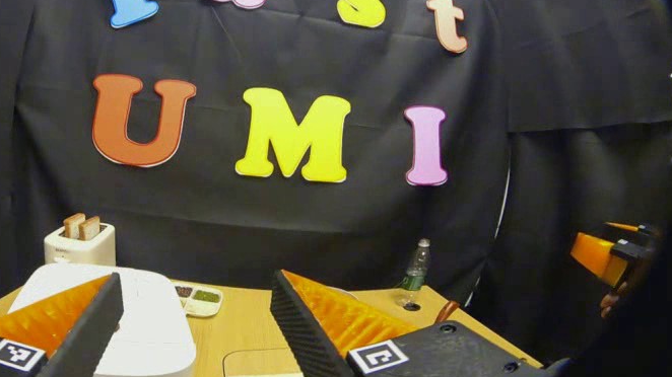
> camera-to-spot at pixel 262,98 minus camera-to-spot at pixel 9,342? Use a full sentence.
The front-to-back separation from the spot at pixel 9,342 back to the spot at pixel 262,98 is 863 mm.
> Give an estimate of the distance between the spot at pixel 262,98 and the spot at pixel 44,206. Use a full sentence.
The actual distance between the spot at pixel 262,98 and the spot at pixel 44,206 is close to 785 mm.
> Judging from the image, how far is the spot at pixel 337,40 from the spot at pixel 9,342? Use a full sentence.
As the crow flies, the spot at pixel 337,40 to the spot at pixel 9,342 is 1089 mm.
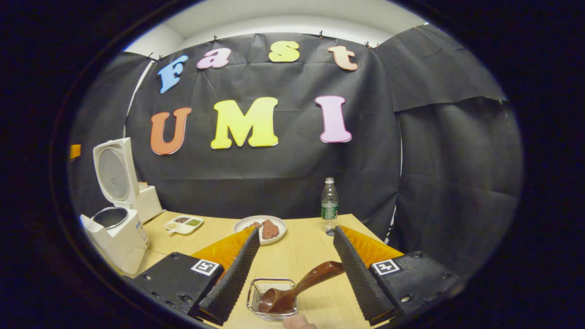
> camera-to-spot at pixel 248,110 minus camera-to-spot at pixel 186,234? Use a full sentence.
The front-to-back separation from the spot at pixel 186,234 back to the spot at pixel 248,110 is 303 mm.
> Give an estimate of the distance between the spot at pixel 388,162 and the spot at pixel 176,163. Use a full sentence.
The actual distance between the spot at pixel 388,162 and the spot at pixel 176,163 is close to 1177 mm.
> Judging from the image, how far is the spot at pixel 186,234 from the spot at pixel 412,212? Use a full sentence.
As the crow flies, the spot at pixel 186,234 to the spot at pixel 412,212 is 1115 mm.
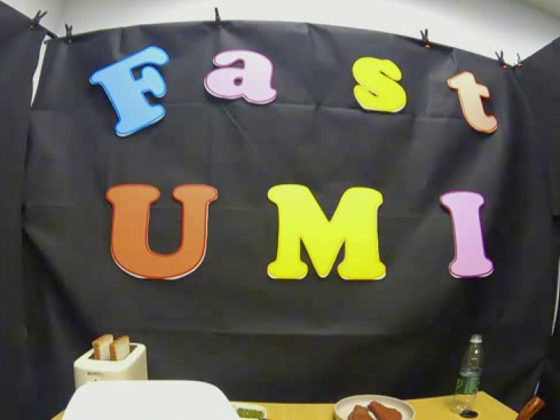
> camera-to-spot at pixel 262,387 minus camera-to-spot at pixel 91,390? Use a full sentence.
The front-to-back separation from the spot at pixel 91,390 back to the spot at pixel 262,387 is 515 mm.
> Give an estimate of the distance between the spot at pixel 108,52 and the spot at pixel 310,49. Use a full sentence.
The actual distance between the spot at pixel 108,52 and the spot at pixel 310,49 is close to 675 mm.
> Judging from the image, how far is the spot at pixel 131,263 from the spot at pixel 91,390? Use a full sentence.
As the crow flies, the spot at pixel 131,263 to the spot at pixel 91,390 is 572 mm.
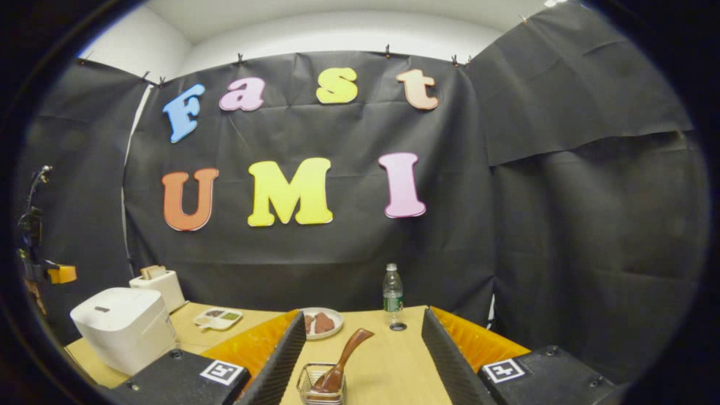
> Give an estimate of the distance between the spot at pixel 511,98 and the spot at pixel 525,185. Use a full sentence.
The actual distance between the spot at pixel 511,98 and the spot at pixel 525,185 is close to 424 mm.
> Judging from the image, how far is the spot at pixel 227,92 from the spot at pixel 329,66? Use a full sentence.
As the crow flies, the spot at pixel 227,92 to the spot at pixel 329,66 is 516 mm.
